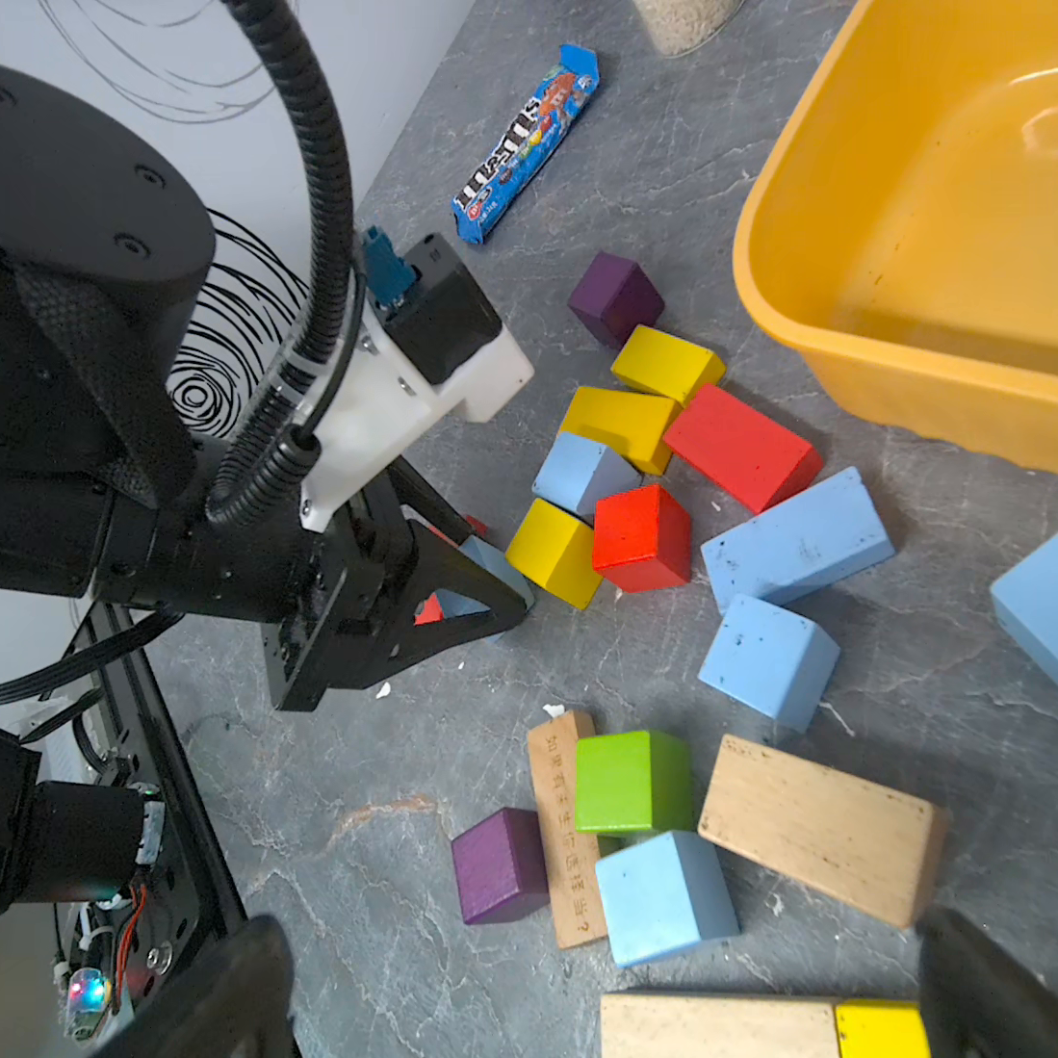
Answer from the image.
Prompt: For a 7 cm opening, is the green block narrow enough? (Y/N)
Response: Y.

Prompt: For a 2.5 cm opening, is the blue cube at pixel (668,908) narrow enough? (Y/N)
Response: N.

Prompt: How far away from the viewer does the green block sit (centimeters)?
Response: 21.2 cm.

